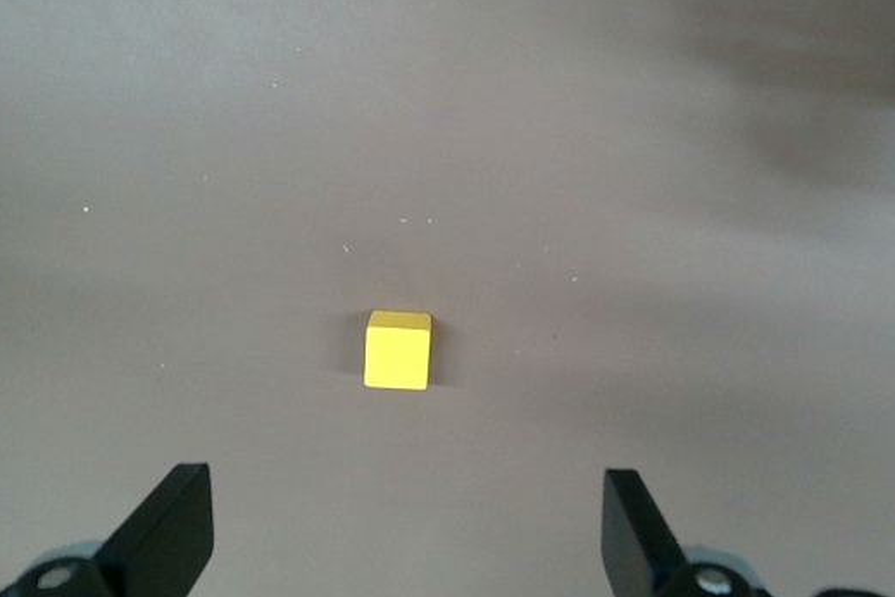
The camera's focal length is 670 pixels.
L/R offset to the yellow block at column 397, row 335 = 3.3 centimeters left
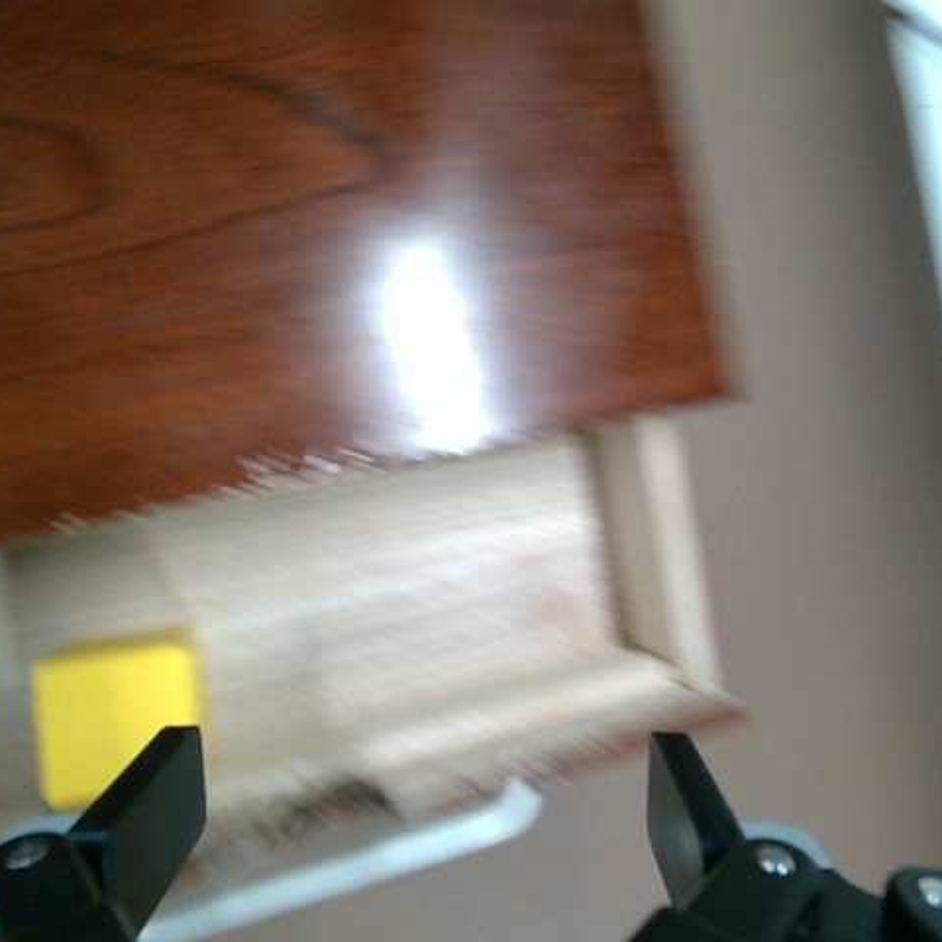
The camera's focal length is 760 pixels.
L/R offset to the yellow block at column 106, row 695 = 11.2 centimeters left
